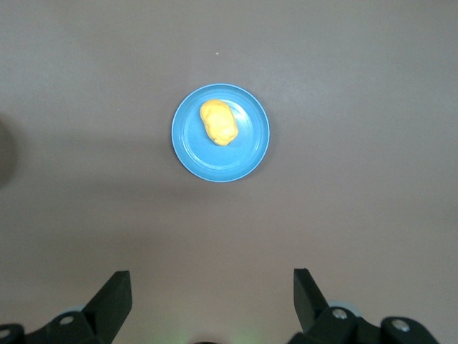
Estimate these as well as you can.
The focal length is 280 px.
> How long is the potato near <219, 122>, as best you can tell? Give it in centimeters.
around 9.1 cm
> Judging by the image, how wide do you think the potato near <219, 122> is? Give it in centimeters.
Looks like 6.1 cm.
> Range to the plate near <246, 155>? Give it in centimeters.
Close to 57.7 cm.
